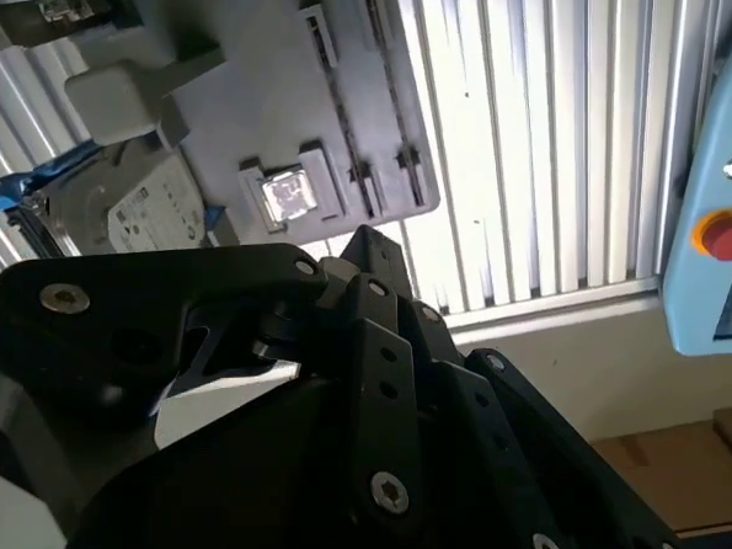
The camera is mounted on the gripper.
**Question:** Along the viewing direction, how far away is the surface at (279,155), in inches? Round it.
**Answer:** 14in

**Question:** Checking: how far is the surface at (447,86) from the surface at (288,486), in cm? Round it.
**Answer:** 31cm

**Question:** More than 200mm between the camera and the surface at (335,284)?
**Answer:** no

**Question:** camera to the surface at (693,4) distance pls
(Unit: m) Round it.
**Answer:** 0.30m

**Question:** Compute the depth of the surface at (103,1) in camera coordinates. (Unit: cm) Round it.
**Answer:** 27cm

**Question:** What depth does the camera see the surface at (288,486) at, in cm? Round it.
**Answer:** 7cm

